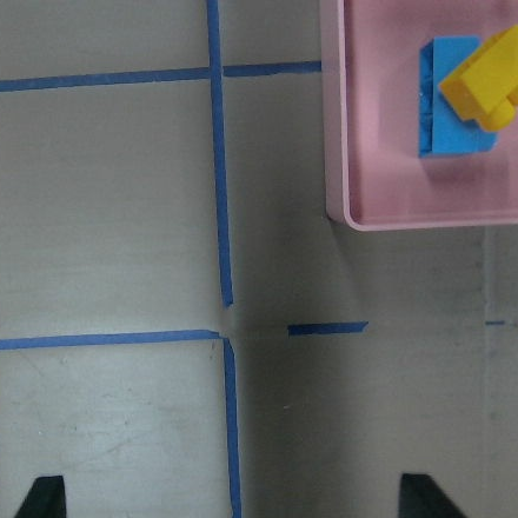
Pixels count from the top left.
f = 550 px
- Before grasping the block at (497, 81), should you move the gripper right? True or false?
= true
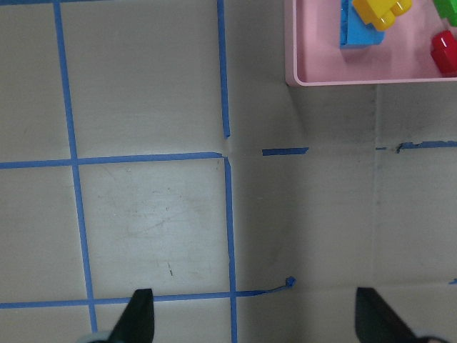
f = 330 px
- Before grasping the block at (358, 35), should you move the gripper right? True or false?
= true
